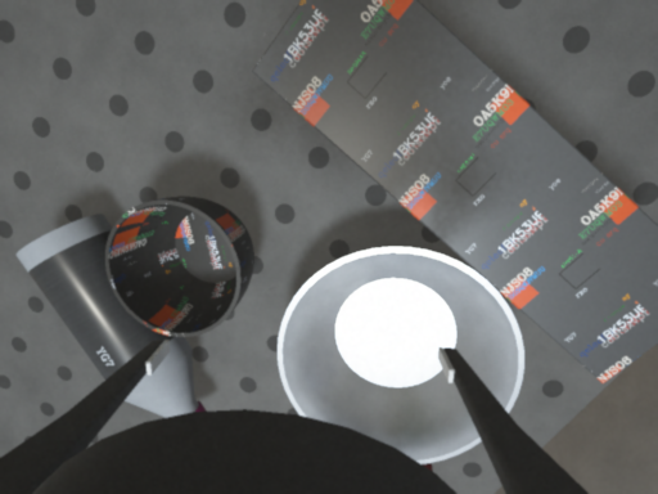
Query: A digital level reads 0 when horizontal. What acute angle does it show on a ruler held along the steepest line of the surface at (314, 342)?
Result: 45 degrees
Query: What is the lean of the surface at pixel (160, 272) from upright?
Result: 18 degrees
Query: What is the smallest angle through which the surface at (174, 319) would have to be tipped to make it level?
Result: 87 degrees
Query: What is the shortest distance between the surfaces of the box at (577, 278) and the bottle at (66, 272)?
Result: 7 inches
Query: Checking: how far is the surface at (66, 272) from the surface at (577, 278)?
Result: 13 inches
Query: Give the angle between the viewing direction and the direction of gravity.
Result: 17 degrees
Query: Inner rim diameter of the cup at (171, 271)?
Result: 4 inches
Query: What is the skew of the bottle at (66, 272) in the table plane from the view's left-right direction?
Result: 61 degrees
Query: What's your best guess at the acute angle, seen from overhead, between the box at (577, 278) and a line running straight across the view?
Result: 40 degrees
